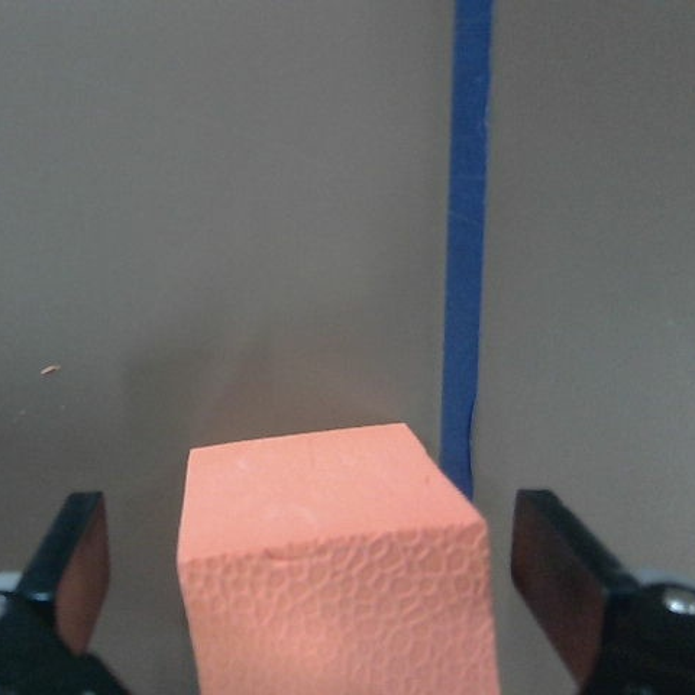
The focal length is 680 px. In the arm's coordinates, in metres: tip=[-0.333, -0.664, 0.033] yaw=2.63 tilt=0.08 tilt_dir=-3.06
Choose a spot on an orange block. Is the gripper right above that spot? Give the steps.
Orange block: pixel (332, 556)
Going straight down, the gripper lands at: (307, 509)
Error right in the image ≈ 0.001 m
Error up in the image ≈ 0.005 m, after correcting for the viewing angle (in raw pixels, the point is below the landing spot)
Image right, in the arm's axes = (cos(yaw), sin(yaw)) = (cos(2.63), sin(2.63)) = (-0.872, 0.490)
Image up, in the arm's axes = (-sin(yaw), cos(yaw)) = (-0.490, -0.872)
Move = error right × image right + error up × image up = 0.001 × (-0.872, 0.490) + 0.005 × (-0.490, -0.872) = (-0.003, -0.004) m
Target = tip + move = (-0.333, -0.664) + (-0.003, -0.004) = (-0.336, -0.668) m
Distance to move = √((-0.003)² + (-0.004)²) = 0.005 m
Lined up (within 0.02 m)? 0.005 < 0.02, so yes
